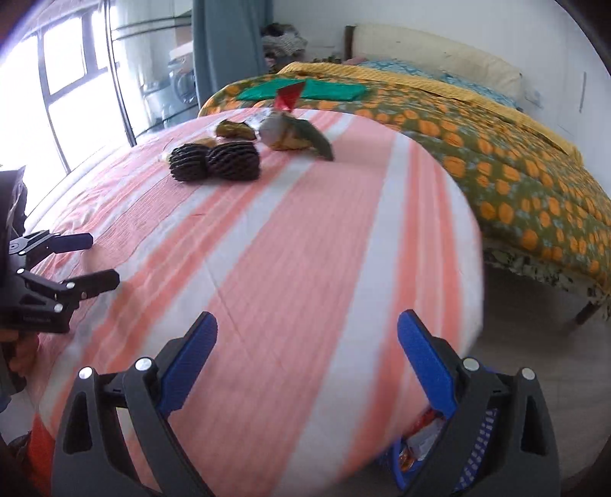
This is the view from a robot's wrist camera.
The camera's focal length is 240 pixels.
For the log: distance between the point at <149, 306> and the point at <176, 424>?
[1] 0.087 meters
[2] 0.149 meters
1
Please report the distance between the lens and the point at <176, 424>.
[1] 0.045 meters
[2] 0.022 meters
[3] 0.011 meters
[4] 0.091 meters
4
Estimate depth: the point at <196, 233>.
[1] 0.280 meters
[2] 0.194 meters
2
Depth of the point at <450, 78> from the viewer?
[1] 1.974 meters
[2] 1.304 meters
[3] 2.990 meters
2
